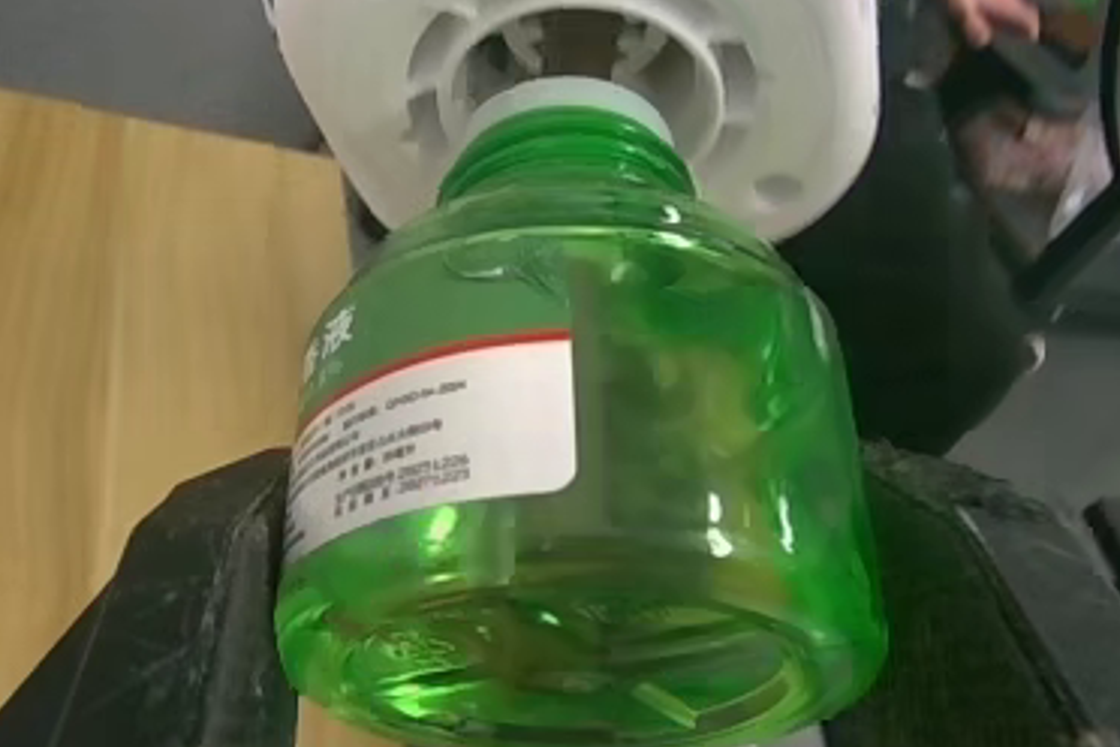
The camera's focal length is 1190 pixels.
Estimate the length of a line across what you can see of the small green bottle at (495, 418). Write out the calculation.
Real span ≈ 3.9 cm
Endpoints: (302, 418), (850, 418)
Span in the image = 850 − 302 = 548 px
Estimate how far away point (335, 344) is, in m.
0.086
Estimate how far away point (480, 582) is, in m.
0.071
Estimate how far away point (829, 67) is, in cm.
10.0
